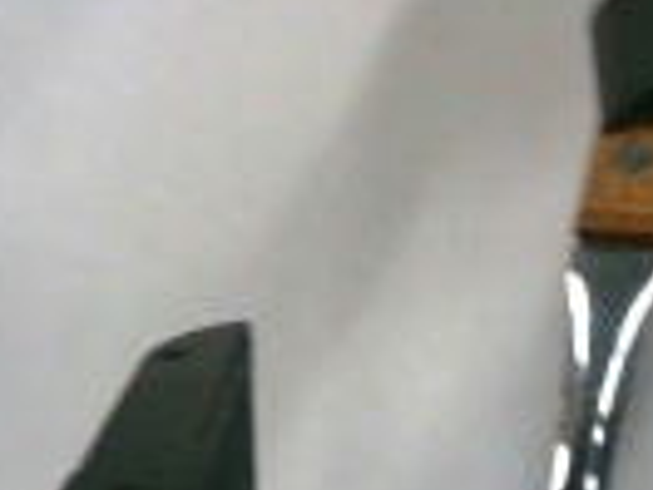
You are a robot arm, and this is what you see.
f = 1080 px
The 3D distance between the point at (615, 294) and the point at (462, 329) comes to 7 centimeters.
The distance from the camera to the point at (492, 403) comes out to 20 centimeters.
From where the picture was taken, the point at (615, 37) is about 15 centimeters away.
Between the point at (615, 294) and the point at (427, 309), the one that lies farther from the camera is the point at (427, 309).
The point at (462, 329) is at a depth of 20 centimeters.
